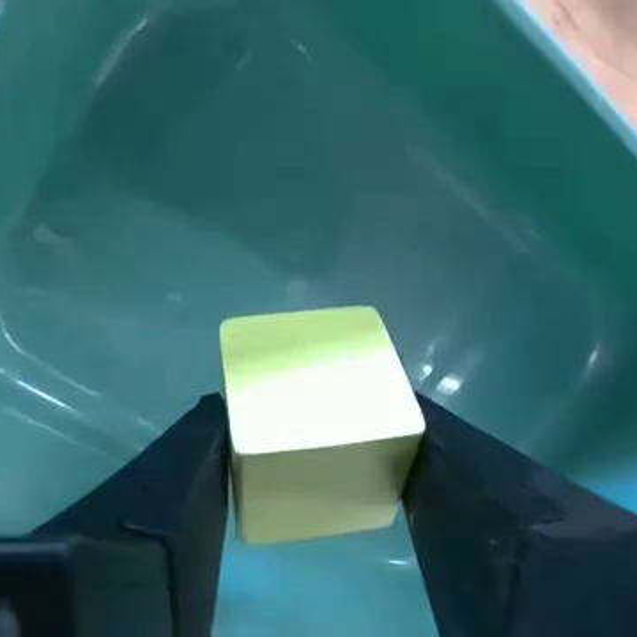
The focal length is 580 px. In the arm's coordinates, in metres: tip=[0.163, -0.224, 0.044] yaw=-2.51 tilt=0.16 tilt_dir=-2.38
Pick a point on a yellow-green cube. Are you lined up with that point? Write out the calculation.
Yellow-green cube: at (321, 416)
Where the gripper would land: (315, 416)
Offset right in the image ~ -0.006 m
Offset up in the image ~ 0.013 m
Image right, in the arm's axes = (cos(yaw), sin(yaw)) = (cos(-2.51), sin(-2.51)) = (-0.807, -0.590)
Image up, in the arm's axes = (-sin(yaw), cos(yaw)) = (0.590, -0.807)
Move = offset right * image right + offset up * image up = -0.006 * (-0.807, -0.590) + 0.013 * (0.590, -0.807) = (0.013, -0.007) m
New position = tip + move = (0.163, -0.224) + (0.013, -0.007) = (0.176, -0.231) m
Distance to move = sqrt(0.013**2 + (-0.007)**2) = 0.015 m
Lined up (within 0.02 m)? 0.015 < 0.02, so yes
